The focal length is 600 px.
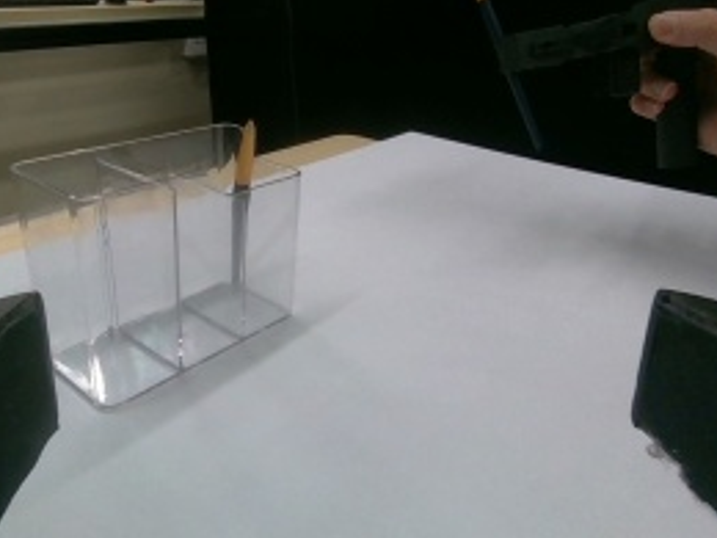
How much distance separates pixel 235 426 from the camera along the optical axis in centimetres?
25.9

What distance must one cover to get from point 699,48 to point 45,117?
1520mm

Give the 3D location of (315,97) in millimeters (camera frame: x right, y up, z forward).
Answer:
(-126, 484, 1690)

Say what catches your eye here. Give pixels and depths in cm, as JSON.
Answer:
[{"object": "box", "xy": [73, 274], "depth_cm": 22.9}, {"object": "pen", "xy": [244, 202], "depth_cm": 27.9}]

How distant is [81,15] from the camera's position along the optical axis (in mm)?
1398

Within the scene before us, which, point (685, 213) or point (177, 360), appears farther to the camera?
point (685, 213)

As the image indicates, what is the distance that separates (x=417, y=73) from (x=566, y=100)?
36.4cm

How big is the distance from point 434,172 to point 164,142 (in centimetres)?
36.5

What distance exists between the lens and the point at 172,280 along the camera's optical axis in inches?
10.21

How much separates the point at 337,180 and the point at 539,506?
38.7cm

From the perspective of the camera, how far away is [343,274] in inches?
15.82

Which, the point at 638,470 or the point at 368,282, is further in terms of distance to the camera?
the point at 368,282

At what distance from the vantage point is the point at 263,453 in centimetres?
24.7

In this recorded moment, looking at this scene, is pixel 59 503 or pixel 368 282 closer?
pixel 59 503

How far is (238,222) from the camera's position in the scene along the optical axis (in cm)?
28.1

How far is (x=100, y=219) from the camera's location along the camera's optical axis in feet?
0.719

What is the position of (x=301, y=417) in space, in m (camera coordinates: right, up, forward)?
(-0.026, -0.067, 0.269)

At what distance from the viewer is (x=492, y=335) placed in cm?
35.1
